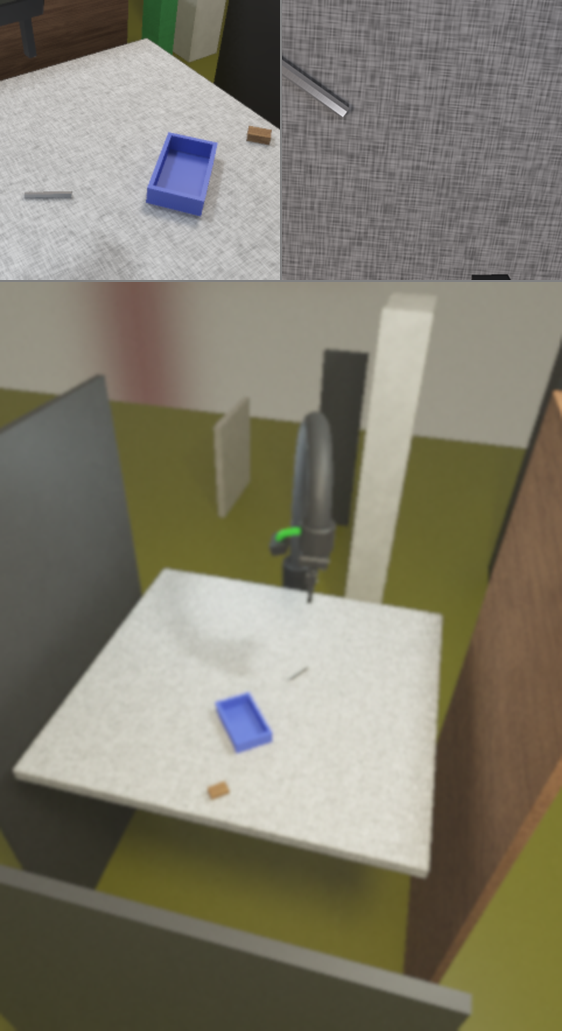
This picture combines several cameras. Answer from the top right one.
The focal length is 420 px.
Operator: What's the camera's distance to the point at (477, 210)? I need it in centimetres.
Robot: 35.9 cm
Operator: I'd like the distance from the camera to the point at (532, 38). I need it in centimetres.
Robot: 32.1 cm
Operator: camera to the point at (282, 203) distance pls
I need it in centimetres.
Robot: 33.6 cm
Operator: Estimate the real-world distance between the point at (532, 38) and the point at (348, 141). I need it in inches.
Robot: 6.1 in
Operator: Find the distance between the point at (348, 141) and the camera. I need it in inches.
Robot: 12.9 in
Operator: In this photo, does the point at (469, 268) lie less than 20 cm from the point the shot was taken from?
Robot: No
